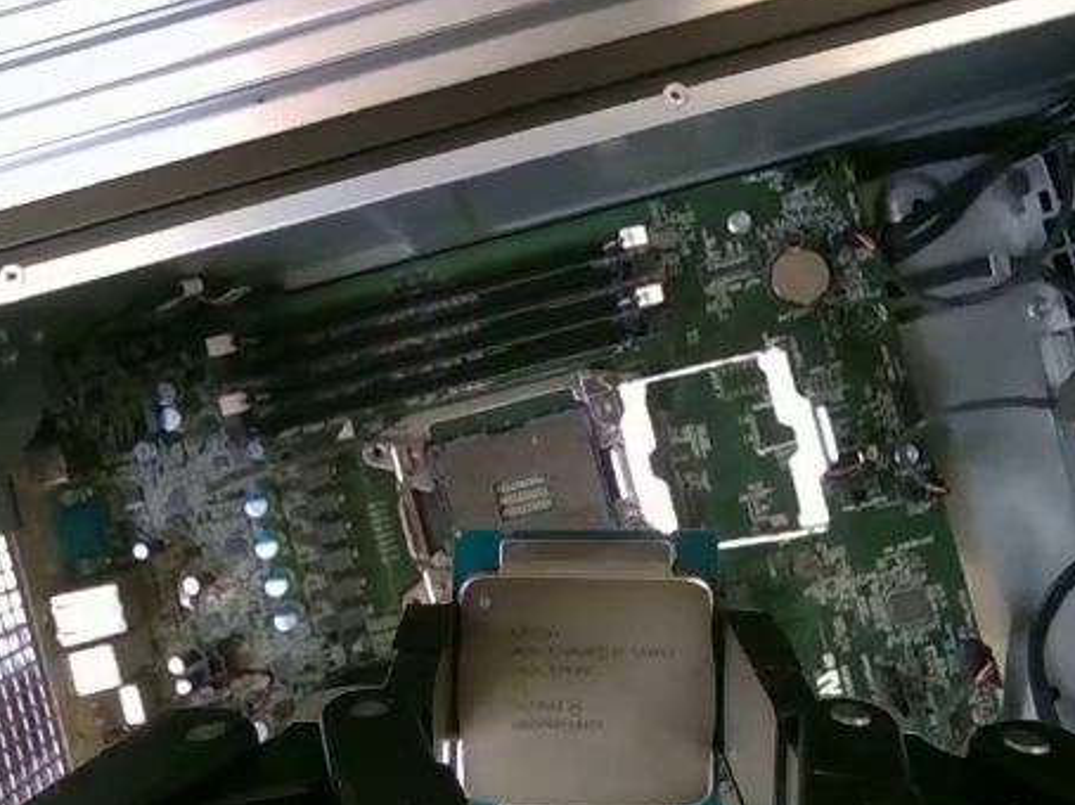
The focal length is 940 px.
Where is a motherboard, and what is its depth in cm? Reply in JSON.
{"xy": [671, 363], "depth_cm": 33.2}
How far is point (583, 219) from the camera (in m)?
0.33
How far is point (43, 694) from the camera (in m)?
0.30
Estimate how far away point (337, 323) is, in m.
0.34
